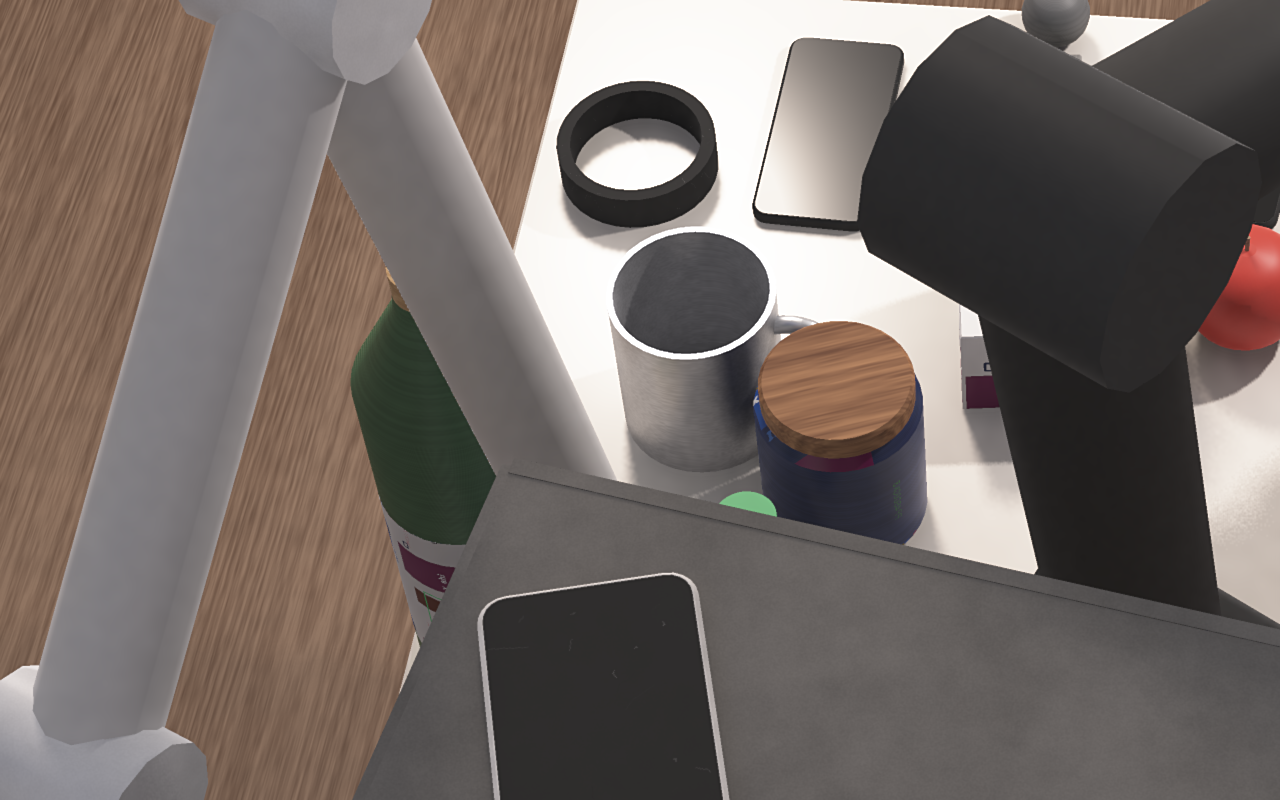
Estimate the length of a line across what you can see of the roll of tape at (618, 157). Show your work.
Physical span ≈ 9.1 cm
Endpoints: (559, 167), (716, 141)
Apparent span = √((716 - 559)² + (167 - 141)²) = 159 px
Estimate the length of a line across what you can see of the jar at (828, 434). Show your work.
Physical span ≈ 8.4 cm
Endpoints: (756, 438), (923, 430)
Apparent span = √((923 - 756)² + (438 - 430)²) = 167 px
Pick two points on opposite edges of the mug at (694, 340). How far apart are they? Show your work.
Physical span ≈ 12.8 cm
Endpoints: (644, 451), (742, 238)
Apparent span = √((742 - 644)² + (451 - 238)²) = 234 px
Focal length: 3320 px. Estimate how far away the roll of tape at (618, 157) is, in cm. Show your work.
Depth = focal length · physical span / apparent span = 3320 · 9.1 / 159 = 190.0 cm
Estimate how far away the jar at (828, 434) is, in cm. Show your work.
Depth = focal length · physical span / apparent span = 3320 · 8.4 / 167 = 167.0 cm
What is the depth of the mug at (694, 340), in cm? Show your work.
Depth = focal length · physical span / apparent span = 3320 · 12.8 / 234 = 181.6 cm
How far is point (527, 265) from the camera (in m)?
1.885
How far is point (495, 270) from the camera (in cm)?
126.5
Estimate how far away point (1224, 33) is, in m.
1.221
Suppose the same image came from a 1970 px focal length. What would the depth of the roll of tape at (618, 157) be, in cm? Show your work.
Depth = focal length · physical span / apparent span = 1970 · 9.1 / 159 = 112.7 cm
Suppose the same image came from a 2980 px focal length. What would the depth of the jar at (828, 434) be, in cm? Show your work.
Depth = focal length · physical span / apparent span = 2980 · 8.4 / 167 = 149.9 cm
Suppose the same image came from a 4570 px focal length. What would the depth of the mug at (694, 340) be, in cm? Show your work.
Depth = focal length · physical span / apparent span = 4570 · 12.8 / 234 = 250.0 cm
